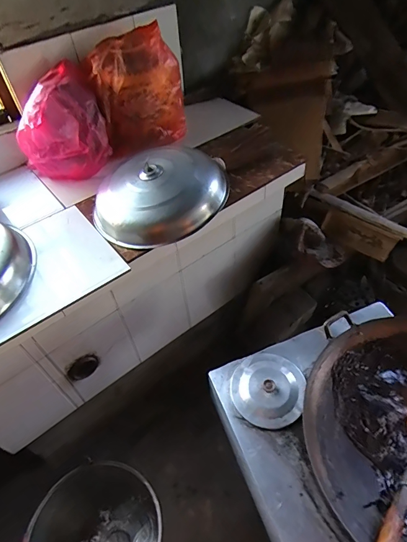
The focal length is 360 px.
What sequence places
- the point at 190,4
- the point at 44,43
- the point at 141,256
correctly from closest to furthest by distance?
the point at 141,256 → the point at 44,43 → the point at 190,4

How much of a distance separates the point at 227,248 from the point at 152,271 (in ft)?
0.95

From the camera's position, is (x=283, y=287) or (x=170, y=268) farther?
(x=283, y=287)

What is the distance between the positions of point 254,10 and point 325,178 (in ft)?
2.31

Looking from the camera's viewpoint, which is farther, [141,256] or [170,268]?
[170,268]

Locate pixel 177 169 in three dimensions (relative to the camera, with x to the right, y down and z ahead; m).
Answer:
(-0.061, -0.234, 0.832)

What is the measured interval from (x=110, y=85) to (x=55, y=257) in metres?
0.51

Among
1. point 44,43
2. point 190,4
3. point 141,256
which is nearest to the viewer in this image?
point 141,256

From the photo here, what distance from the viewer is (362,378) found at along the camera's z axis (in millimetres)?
702

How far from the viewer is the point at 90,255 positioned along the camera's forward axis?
2.687 ft

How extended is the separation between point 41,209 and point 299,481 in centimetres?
107.9

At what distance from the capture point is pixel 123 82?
3.261 ft

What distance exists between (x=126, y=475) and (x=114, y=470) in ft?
0.12

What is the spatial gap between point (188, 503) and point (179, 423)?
0.25 meters

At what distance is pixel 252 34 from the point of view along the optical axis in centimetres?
136.5

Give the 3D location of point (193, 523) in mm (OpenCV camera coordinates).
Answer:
(-31, 768, 1098)

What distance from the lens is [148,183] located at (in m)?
0.84

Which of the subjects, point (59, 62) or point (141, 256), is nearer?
point (141, 256)

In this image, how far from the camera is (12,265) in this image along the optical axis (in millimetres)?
786

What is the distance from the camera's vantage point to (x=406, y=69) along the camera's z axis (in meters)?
1.36

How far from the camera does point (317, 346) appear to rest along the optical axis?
768 millimetres

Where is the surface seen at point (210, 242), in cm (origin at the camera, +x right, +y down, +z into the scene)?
(2.0, -7.9, 101.5)

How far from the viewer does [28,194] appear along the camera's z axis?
1.15 m
